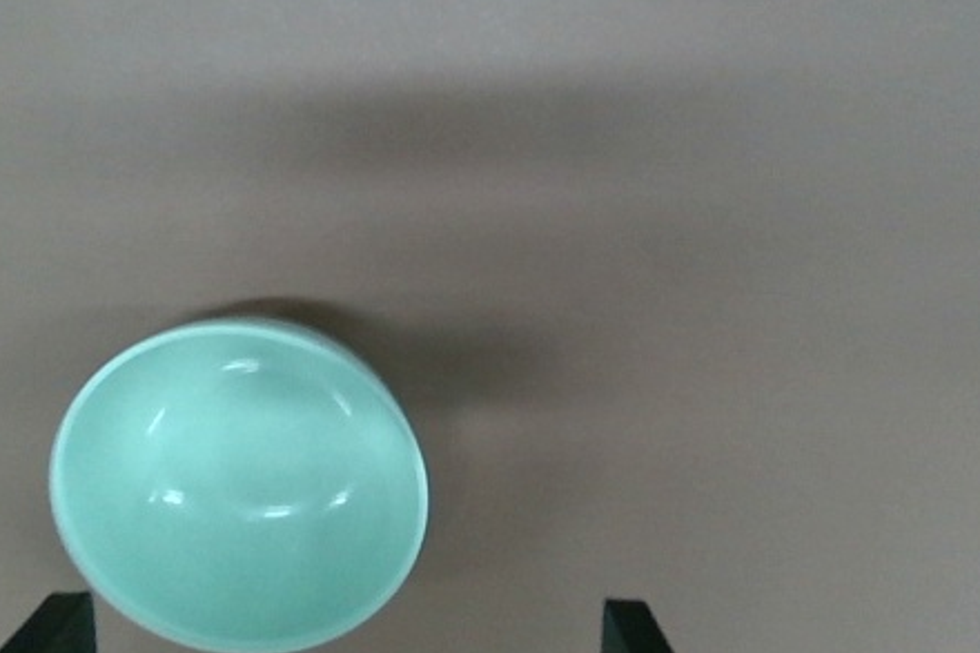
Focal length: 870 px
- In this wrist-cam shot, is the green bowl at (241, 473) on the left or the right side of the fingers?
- Looks like left.
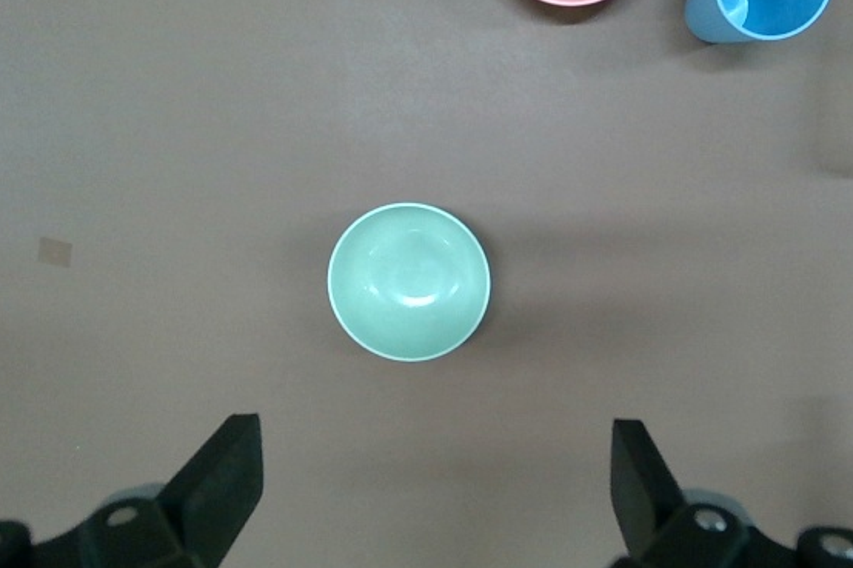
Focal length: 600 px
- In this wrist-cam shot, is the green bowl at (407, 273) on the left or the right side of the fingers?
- Looks like left.
